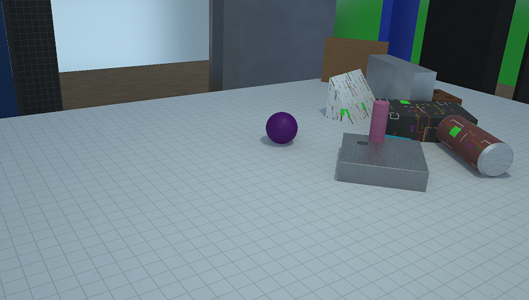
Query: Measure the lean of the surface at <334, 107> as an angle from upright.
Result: 0 degrees.
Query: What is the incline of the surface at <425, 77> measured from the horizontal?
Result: 90 degrees.
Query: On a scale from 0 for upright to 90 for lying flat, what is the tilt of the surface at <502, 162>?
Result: 0 degrees.
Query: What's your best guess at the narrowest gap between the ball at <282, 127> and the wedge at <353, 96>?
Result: 14.6 cm.
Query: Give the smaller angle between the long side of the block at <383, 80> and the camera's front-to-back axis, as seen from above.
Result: 18 degrees.
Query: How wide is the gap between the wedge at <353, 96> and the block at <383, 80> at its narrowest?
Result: 1.2 cm.
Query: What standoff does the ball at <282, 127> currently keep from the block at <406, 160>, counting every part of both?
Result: 7.2 cm.
